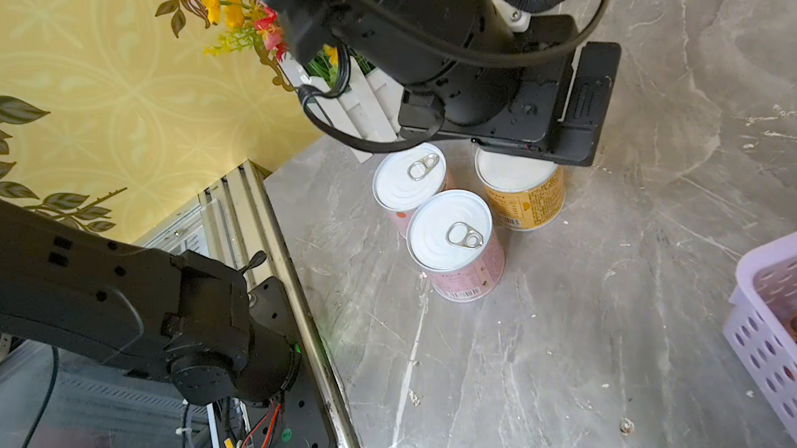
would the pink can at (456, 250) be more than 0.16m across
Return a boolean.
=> False
